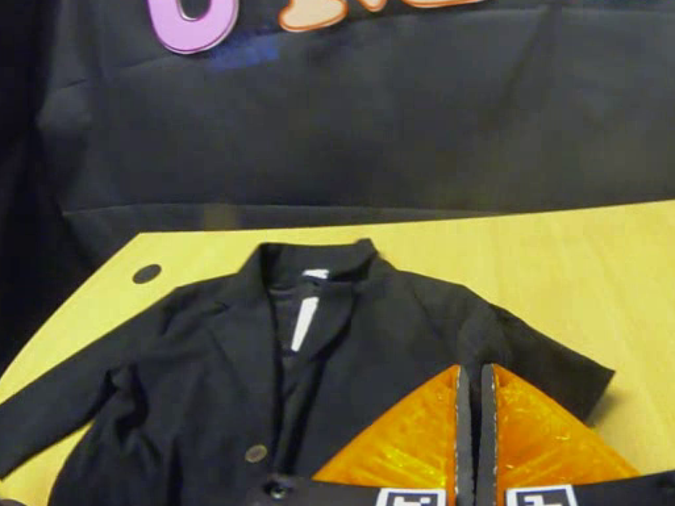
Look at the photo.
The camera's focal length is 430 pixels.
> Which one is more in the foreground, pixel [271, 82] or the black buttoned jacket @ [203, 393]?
The black buttoned jacket @ [203, 393]
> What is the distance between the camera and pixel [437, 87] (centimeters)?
About 63.3 centimeters
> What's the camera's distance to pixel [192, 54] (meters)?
About 0.736 meters
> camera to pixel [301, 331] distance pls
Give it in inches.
About 18.5 inches
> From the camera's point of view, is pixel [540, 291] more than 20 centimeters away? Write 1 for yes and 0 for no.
1
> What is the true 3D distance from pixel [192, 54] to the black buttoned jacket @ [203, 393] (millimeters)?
About 687 millimeters
